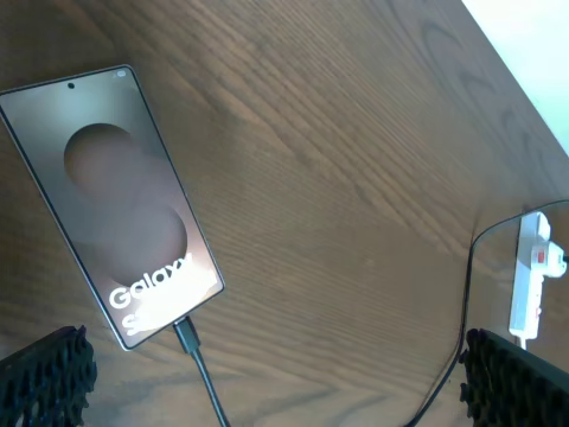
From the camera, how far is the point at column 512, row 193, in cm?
64.2
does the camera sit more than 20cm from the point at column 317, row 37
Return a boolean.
True
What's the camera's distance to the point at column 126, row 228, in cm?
24.2
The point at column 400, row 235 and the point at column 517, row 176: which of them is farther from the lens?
point at column 517, row 176
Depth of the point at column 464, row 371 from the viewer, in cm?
51.2
